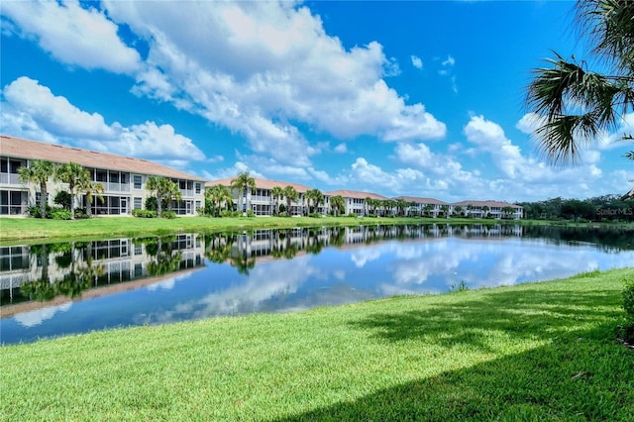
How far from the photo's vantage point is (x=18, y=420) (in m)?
3.54

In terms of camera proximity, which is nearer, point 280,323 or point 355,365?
point 355,365

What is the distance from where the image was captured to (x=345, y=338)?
5629 millimetres

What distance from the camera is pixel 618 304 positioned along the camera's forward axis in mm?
6668

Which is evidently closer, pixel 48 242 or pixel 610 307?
pixel 610 307

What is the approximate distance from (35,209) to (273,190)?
39556 mm

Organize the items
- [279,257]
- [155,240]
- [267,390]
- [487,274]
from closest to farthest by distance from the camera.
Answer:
[267,390] < [487,274] < [279,257] < [155,240]

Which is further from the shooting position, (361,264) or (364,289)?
(361,264)

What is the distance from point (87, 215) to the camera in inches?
1393

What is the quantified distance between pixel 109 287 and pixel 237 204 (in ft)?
168

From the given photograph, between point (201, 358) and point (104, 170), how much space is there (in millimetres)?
43621

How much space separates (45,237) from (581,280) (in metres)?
33.7

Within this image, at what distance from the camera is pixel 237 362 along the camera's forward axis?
15.8 ft

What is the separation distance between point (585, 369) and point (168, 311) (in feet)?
34.3

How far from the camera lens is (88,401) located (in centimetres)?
387

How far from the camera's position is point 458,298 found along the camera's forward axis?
9.98 metres

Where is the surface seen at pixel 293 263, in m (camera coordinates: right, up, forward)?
(-1.42, -3.17, 20.70)

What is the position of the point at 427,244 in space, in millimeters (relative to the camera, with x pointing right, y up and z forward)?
(11063, -3324, 34062)

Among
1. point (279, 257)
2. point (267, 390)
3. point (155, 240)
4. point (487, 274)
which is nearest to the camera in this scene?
point (267, 390)

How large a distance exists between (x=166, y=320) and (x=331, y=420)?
817 cm

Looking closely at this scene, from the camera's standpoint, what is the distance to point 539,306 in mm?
7180

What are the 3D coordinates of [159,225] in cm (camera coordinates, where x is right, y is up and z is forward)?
(-1688, -154, 3656)

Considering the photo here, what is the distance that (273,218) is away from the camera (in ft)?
198
